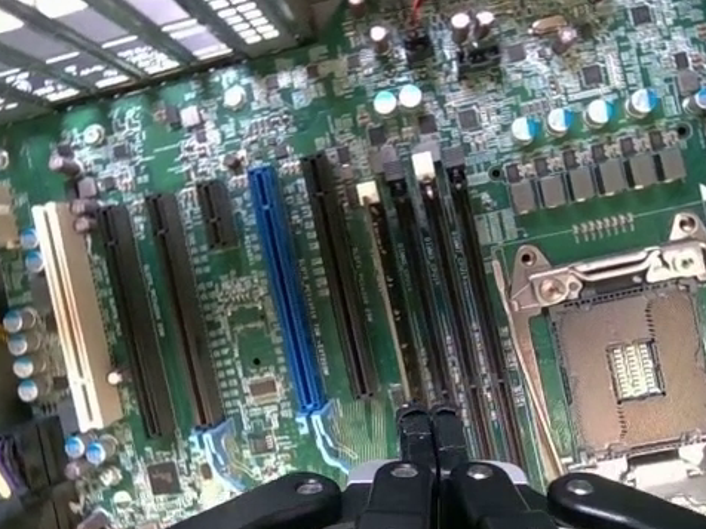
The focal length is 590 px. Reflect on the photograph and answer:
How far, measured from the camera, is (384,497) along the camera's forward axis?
0.101 meters

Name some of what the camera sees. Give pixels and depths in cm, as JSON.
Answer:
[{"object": "bare CPU socket", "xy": [637, 360], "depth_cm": 20.0}]

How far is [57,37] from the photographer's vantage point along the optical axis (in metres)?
0.179

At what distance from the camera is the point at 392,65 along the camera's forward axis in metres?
0.213

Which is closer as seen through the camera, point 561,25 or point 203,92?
point 561,25

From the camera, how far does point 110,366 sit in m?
0.230

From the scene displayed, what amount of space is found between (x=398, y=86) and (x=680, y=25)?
10.1 cm

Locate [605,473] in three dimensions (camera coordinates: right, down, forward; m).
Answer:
(0.090, 0.074, 0.202)

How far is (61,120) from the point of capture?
0.233 metres

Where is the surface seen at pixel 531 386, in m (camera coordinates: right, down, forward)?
(0.064, 0.044, 0.206)

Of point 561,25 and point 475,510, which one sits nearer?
point 475,510

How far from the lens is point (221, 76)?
0.223m

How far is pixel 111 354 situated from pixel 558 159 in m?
0.184

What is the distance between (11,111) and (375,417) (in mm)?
180

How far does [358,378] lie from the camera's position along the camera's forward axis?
0.683 feet

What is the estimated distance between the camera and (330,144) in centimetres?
21.7

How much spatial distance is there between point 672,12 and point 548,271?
0.101m

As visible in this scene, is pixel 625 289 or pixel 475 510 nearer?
pixel 475 510
